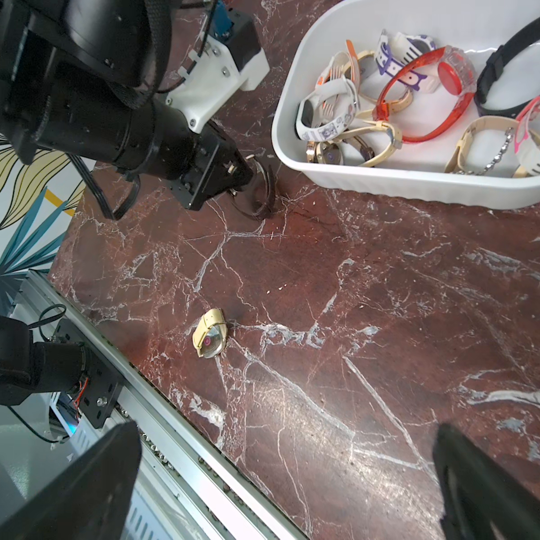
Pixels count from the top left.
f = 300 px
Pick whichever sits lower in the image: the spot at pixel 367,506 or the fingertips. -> the spot at pixel 367,506
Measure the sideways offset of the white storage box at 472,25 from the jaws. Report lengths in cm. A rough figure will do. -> right: 16 cm
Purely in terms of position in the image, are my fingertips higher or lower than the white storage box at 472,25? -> lower
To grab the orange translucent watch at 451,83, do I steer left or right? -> right
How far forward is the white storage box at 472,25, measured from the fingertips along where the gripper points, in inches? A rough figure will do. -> 10 in
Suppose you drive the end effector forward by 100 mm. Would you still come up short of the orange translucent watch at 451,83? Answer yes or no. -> yes
